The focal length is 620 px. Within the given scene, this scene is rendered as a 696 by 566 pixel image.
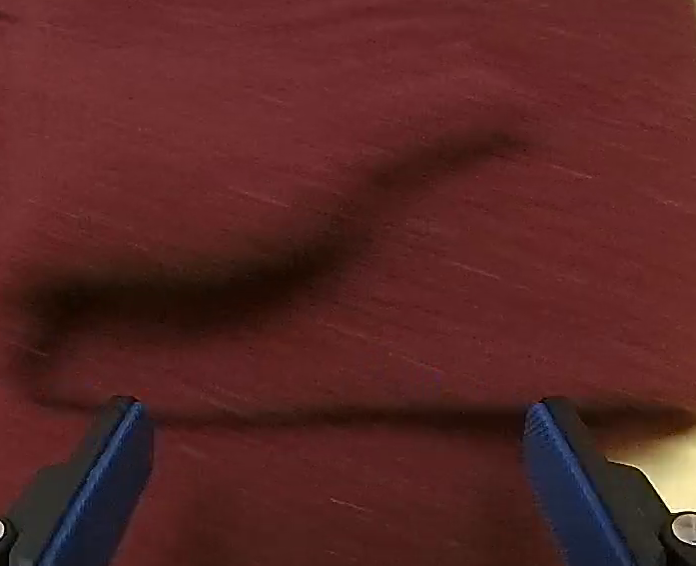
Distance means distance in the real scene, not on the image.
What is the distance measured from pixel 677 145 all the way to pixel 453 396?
0.106 meters

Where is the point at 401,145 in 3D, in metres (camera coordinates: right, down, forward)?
(0.015, -0.038, 0.168)

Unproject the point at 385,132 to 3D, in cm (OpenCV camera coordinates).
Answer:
(1.1, -4.2, 16.9)

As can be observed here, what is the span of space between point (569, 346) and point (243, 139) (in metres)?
0.105

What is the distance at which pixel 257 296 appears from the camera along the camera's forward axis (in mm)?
162

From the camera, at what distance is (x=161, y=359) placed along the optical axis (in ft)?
0.524

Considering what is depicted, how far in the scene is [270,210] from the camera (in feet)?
0.520

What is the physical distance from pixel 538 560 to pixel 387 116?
131mm

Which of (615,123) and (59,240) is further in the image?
(615,123)

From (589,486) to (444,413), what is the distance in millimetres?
71

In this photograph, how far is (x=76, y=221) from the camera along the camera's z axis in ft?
0.500

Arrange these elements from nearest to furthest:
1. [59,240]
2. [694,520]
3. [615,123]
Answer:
[694,520]
[59,240]
[615,123]

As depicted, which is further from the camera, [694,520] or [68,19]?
[68,19]

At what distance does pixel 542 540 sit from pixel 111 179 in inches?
6.01

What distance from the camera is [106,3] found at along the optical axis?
0.173 metres

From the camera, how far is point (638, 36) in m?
0.180

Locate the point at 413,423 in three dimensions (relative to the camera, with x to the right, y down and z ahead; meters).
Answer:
(0.017, 0.037, 0.159)

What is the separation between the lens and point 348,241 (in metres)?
0.164

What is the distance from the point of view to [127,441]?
0.340 ft

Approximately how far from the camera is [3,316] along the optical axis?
16.0cm

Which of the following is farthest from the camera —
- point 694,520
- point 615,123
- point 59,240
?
point 615,123
